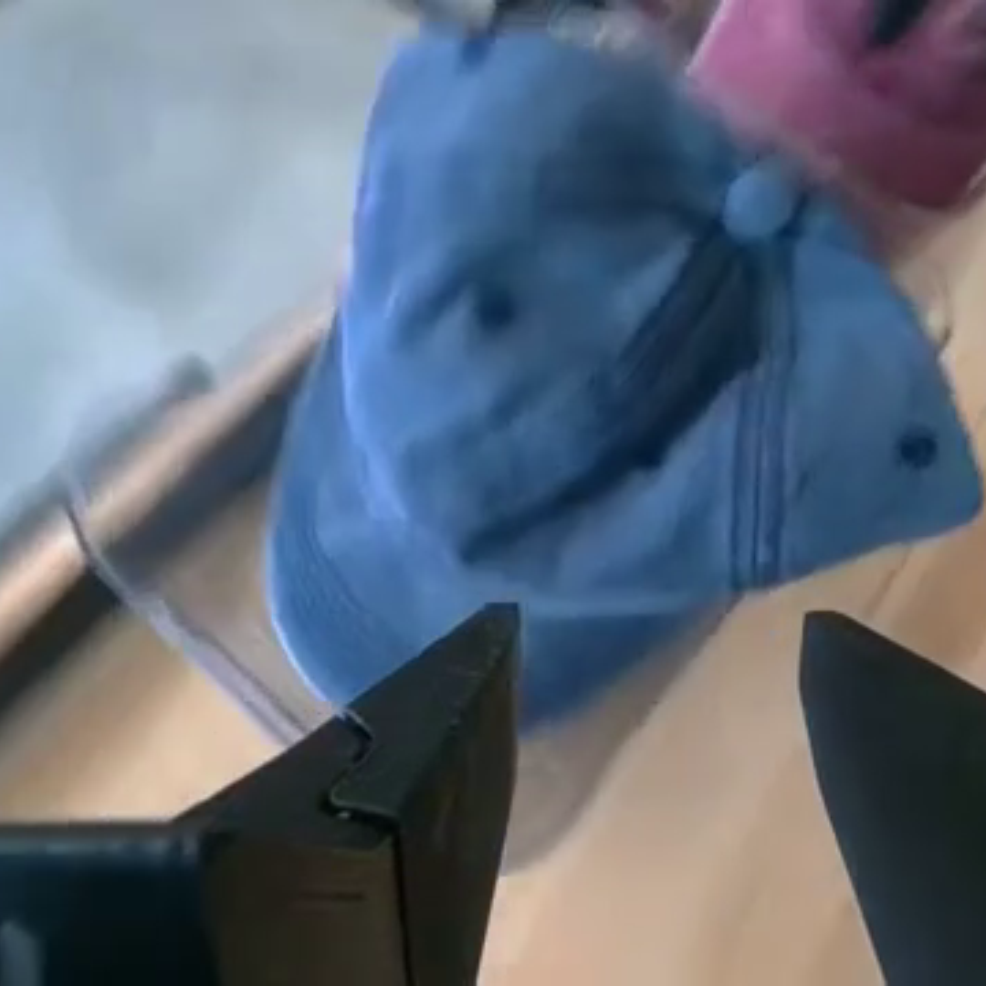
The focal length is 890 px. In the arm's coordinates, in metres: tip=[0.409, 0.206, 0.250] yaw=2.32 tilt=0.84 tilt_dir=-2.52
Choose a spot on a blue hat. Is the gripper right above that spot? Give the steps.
Blue hat: at (628, 420)
Spot straight below the gripper: (538, 857)
Offset right in the picture ≈ 0.007 m
Offset up in the picture ≈ 0.082 m
Picture right, in the arm's axes = (cos(yaw), sin(yaw)) = (cos(2.32), sin(2.32)) = (-0.681, 0.732)
Picture up, in the arm's axes = (-sin(yaw), cos(yaw)) = (-0.732, -0.681)
Move = offset right * picture right + offset up * picture up = 0.007 * (-0.681, 0.732) + 0.082 * (-0.732, -0.681) = (-0.065, -0.051) m
Goal = tip + move = (0.409, 0.206) + (-0.065, -0.051) = (0.344, 0.155) m
Length of the move = sqrt((-0.065)^2 + (-0.051)^2) = 0.083 m
Lined up (within 0.02 m)? 0.083 >= 0.02, so no
